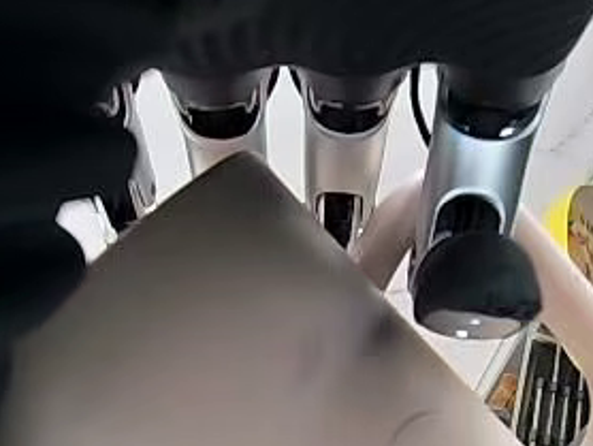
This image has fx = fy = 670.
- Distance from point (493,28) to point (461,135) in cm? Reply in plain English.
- As the crow flies, point (461,135) to point (493,28) is 2.6 centimetres.
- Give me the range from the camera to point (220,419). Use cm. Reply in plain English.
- Measured from the camera, point (220,419) is 7.9 centimetres away.
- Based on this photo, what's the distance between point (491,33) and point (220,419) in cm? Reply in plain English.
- From point (491,33) to point (220,419) it is 5.3 centimetres.
